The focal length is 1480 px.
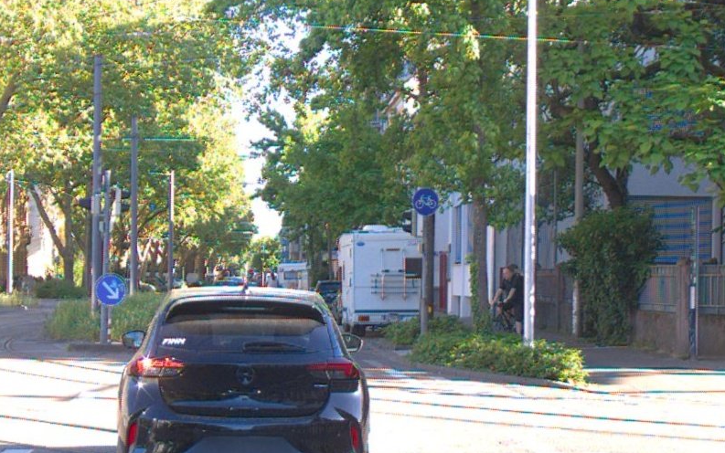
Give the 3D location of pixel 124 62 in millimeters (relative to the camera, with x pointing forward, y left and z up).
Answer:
(58101, 9403, 6166)

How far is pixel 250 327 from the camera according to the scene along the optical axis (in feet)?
30.5

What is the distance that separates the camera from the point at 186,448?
880cm

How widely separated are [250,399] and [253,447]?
0.27m

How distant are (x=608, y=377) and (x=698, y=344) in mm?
5242

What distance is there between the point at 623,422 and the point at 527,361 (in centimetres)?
831

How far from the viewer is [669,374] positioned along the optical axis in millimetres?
23939

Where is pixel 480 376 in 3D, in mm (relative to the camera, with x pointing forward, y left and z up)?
(23964, -1899, -2320)

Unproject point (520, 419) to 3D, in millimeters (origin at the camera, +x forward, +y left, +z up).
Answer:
(16316, -1738, -2036)

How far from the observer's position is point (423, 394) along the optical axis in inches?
759

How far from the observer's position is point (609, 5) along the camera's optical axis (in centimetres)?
2895

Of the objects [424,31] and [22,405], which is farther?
[424,31]

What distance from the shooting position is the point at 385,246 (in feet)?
133

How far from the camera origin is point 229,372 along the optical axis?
29.3 feet

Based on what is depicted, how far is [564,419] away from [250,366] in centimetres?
781

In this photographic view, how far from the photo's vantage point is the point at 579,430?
15.1 m

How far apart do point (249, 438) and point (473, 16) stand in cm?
2020

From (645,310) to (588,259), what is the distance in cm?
192

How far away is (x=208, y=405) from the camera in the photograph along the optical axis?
8974 millimetres
